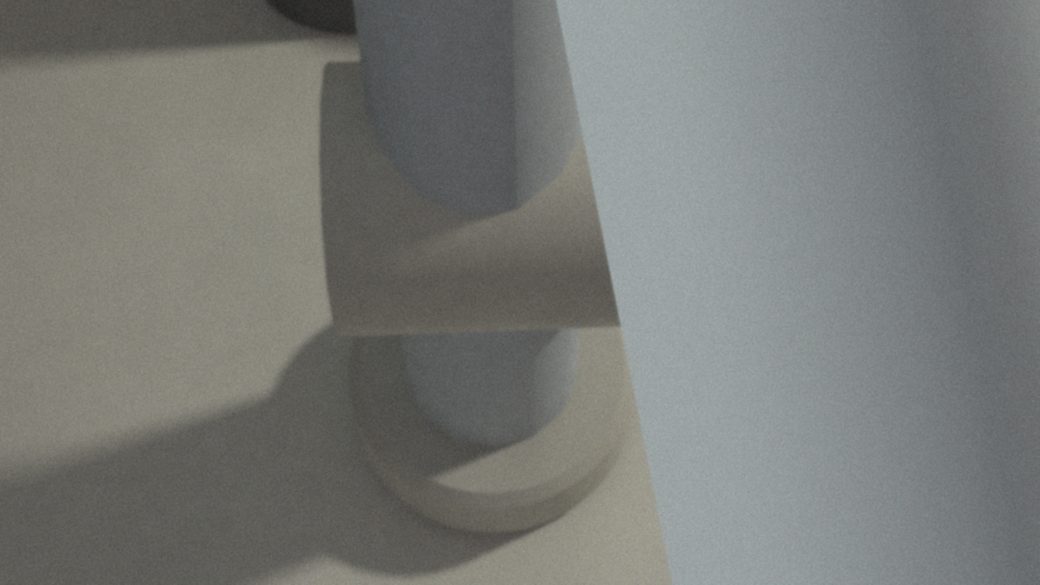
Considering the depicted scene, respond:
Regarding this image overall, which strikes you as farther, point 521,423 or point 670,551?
point 521,423

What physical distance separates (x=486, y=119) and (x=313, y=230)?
24.4 cm

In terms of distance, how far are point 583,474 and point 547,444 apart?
0.015 metres

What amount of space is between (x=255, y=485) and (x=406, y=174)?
0.674 ft

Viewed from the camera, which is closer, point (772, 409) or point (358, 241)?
point (772, 409)

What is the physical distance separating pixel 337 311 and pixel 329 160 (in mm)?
40

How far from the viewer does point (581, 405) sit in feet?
1.857

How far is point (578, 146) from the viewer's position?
423 millimetres

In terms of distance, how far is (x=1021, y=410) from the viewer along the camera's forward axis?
15.3cm

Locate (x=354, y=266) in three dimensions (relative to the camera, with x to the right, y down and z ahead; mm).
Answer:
(-41, -6, 427)

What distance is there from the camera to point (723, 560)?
165 millimetres

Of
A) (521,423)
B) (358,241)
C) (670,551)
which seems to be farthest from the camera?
(521,423)

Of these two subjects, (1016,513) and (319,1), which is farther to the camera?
(319,1)

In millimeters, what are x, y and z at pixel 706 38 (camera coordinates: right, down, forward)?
(17, -23, 155)

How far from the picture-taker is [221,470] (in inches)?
23.40

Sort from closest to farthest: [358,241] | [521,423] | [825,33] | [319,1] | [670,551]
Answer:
[825,33], [670,551], [358,241], [521,423], [319,1]

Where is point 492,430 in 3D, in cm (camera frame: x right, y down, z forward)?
(-0.9, 4.3, 54.6)

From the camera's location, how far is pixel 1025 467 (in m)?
0.153

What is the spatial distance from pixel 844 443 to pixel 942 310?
0.048ft

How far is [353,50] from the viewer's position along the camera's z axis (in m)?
0.662

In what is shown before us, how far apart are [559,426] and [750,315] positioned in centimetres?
40.8

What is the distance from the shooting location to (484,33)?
1.233ft

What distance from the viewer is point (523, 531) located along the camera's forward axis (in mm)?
585
